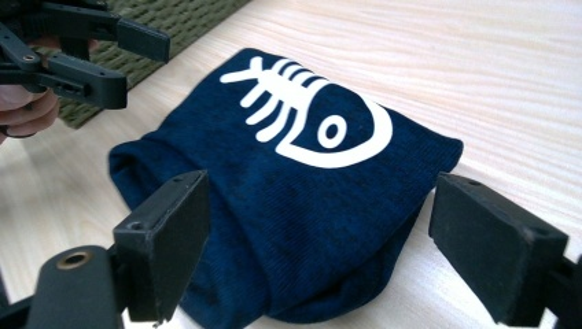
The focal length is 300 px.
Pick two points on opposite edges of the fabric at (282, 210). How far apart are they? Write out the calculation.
Real size ≈ 19.0 cm
Edges: (138, 141), (394, 263)
Size in the image = sqrt((394 - 138)^2 + (263 - 141)^2) = 284 px
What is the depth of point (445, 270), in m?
0.169
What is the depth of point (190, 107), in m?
0.241
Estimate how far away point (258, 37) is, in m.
0.357
